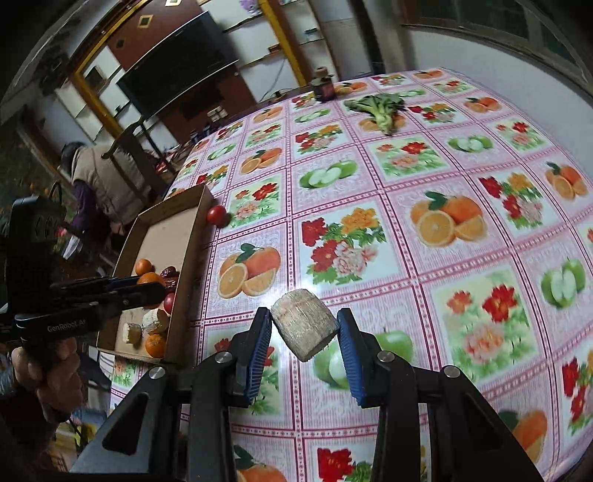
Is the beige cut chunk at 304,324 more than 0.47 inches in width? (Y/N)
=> Y
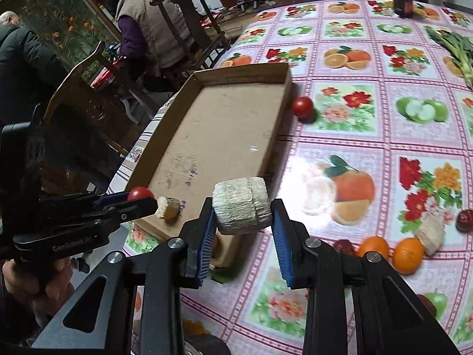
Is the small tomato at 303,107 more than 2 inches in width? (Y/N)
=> N
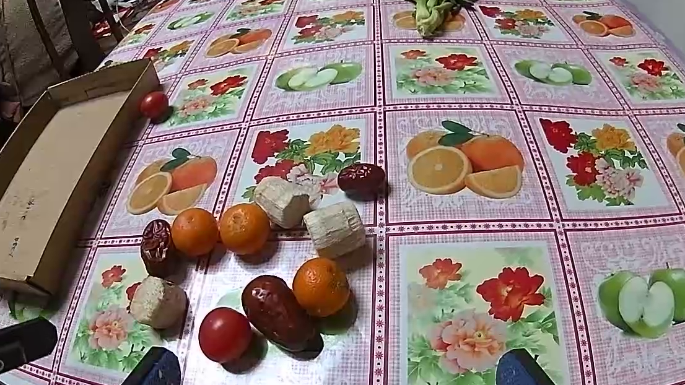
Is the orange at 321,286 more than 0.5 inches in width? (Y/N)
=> Y
